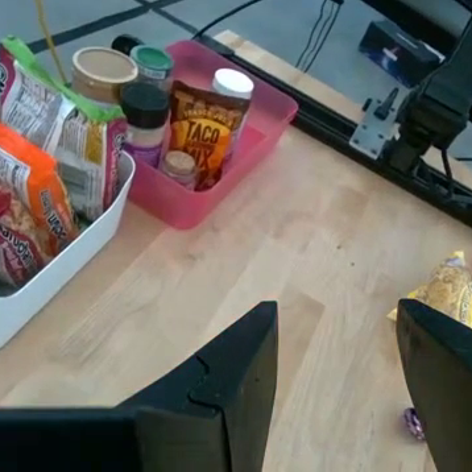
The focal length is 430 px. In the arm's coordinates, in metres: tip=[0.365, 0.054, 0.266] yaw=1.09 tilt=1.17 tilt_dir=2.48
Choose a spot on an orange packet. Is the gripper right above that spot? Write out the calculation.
Orange packet: pixel (15, 164)
Where the gripper would land: below the image
Error right in the image ~ -0.157 m
Error up in the image ~ 0.176 m
Image right, in the arm's axes = (cos(yaw), sin(yaw)) = (cos(1.09), sin(1.09)) = (0.462, 0.887)
Image up, in the arm's axes = (-sin(yaw), cos(yaw)) = (-0.887, 0.462)
Move = error right * image right + error up * image up = -0.157 * (0.462, 0.887) + 0.176 * (-0.887, 0.462) = (-0.229, -0.058) m
Goal = tip + move = (0.365, 0.054) + (-0.229, -0.058) = (0.136, -0.004) m
Distance to move = sqrt((-0.229)**2 + (-0.058)**2) = 0.236 m
Lined up (within 0.02 m)? 0.236 >= 0.02, so no
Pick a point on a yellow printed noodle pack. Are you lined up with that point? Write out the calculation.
Yellow printed noodle pack: pixel (471, 299)
Where the gripper would land: below the image
Error right in the image ~ 0.279 m
Error up in the image ~ 0.224 m
Image right, in the arm's axes = (cos(yaw), sin(yaw)) = (cos(1.09), sin(1.09)) = (0.462, 0.887)
Image up, in the arm's axes = (-sin(yaw), cos(yaw)) = (-0.887, 0.462)
Move = error right * image right + error up * image up = 0.279 * (0.462, 0.887) + 0.224 * (-0.887, 0.462) = (-0.070, 0.351) m
Goal = tip + move = (0.365, 0.054) + (-0.070, 0.351) = (0.295, 0.405) m
Distance to move = sqrt((-0.070)**2 + 0.351**2) = 0.358 m
Lined up (within 0.02 m)? 0.358 >= 0.02, so no
